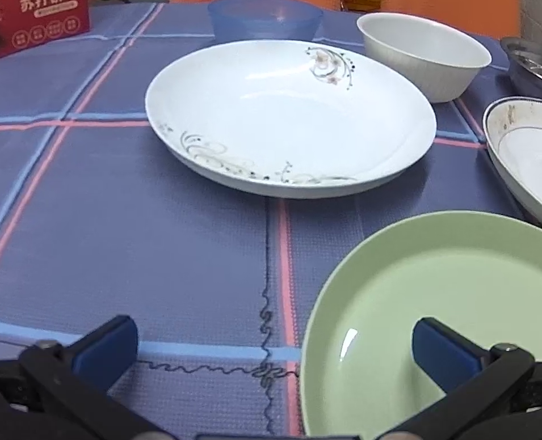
Where in the image can you see a green plate?
(x=482, y=312)
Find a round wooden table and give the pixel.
not in view
Find a floral sprig and give the pixel.
(x=331, y=67)
what's the real distance the spot at (x=482, y=284) to the spot at (x=232, y=299)
A rough figure will do. Write numbers in words.
one hundred eighteen millimetres
Are the camera and the table seen at (x=40, y=238) less than 110 millimetres apart?
nope
